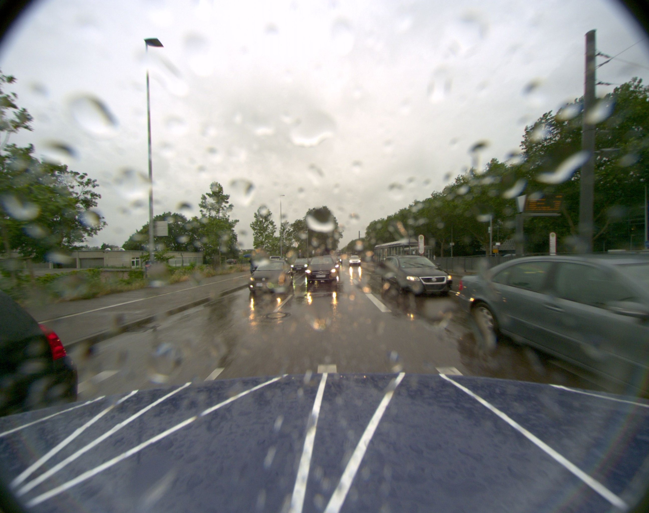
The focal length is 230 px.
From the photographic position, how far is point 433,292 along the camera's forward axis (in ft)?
24.8

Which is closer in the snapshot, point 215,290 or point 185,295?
point 185,295

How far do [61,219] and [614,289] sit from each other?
13.8 m

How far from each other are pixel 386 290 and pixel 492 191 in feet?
133

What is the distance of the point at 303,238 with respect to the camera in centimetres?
6523

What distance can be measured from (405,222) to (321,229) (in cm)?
2860

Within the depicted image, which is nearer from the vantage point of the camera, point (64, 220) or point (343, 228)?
point (64, 220)

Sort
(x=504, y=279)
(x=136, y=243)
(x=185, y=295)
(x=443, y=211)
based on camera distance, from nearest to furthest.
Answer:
1. (x=504, y=279)
2. (x=185, y=295)
3. (x=443, y=211)
4. (x=136, y=243)

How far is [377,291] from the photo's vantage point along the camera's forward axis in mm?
10260

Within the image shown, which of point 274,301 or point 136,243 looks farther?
point 136,243

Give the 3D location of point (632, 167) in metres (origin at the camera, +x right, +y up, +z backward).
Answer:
(27.88, 8.26, -20.71)

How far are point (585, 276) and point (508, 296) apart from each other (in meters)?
0.98

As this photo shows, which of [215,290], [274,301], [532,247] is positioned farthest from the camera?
[532,247]

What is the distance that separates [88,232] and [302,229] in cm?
5205

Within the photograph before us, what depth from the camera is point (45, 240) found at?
25.3 meters

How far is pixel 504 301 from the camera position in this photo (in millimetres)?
3442

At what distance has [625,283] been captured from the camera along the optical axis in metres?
2.30

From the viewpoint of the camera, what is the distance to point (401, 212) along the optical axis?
72.7 meters

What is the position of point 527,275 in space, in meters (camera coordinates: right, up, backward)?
(2.89, -0.23, -3.27)

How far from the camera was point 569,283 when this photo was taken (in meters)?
2.74

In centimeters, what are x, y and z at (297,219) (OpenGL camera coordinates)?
(-910, 1268, -7386)

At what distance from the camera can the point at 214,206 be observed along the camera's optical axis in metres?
19.6

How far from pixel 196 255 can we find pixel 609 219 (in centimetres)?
8093
